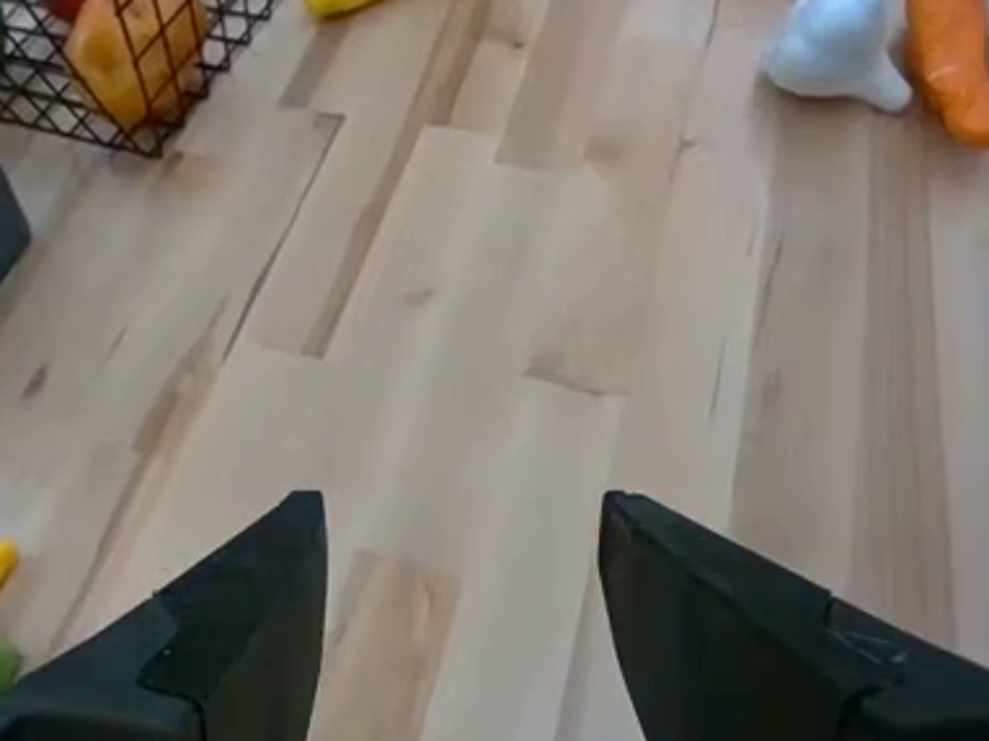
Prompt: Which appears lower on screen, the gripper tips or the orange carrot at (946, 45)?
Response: the gripper tips

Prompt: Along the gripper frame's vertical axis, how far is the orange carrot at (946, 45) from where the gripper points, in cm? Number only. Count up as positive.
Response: 7.1

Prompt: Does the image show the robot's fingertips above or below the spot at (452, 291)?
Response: below

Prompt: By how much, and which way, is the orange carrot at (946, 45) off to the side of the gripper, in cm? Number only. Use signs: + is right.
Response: 25.4

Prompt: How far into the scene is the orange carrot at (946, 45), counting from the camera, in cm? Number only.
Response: 39.5

